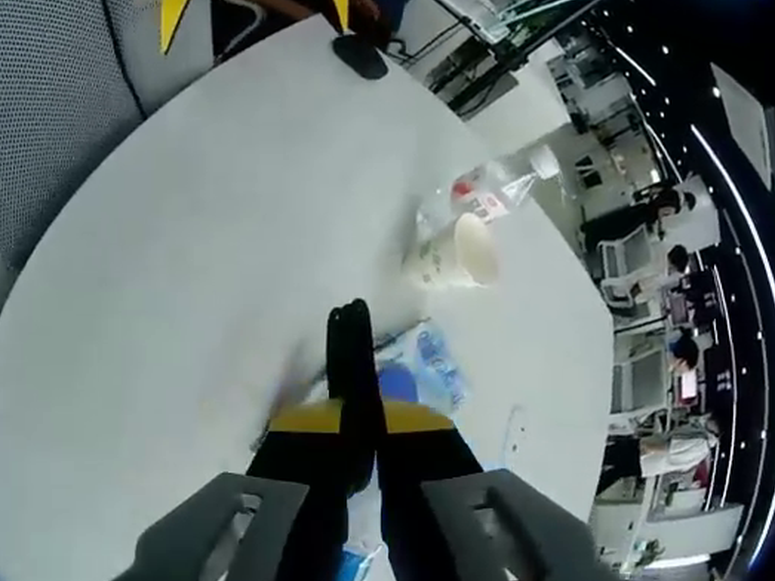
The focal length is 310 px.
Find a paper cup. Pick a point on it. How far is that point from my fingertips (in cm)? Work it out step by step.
Where the fingertips would meet: pixel (389, 393), depth ≈ 12.8 cm
Paper cup: pixel (458, 257), depth ≈ 27.3 cm
Forward = object depth − fingertip depth = 27.3 − 12.8 = 14.5 cm
Right of the fingertips ≈ 7.5 cm
Down from the fingertips ≈ -6.3 cm
Total distance = √(forward² + right² + down²) = √(14.5² + 7.5² + (-6.3)²) = 17.5 cm
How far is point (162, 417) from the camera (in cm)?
17.4
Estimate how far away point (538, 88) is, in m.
1.457
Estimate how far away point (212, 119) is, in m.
0.266
